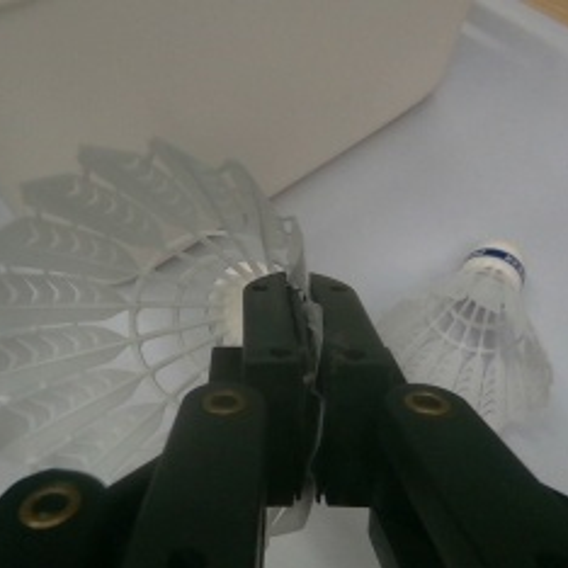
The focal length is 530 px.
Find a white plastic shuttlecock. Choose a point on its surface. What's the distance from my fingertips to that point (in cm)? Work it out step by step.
Where the fingertips would meet: pixel (283, 321), depth ≈ 11.2 cm
White plastic shuttlecock: pixel (459, 333), depth ≈ 22.9 cm
Forward = object depth − fingertip depth = 22.9 − 11.2 = 11.7 cm
Right of the fingertips ≈ 8.6 cm
Down from the fingertips ≈ 1.2 cm
Total distance = √(forward² + right² + down²) = √(11.7² + 8.6² + 1.2²) = 14.6 cm
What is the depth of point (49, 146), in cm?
16.1
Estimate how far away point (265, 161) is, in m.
0.235
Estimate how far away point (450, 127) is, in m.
0.295
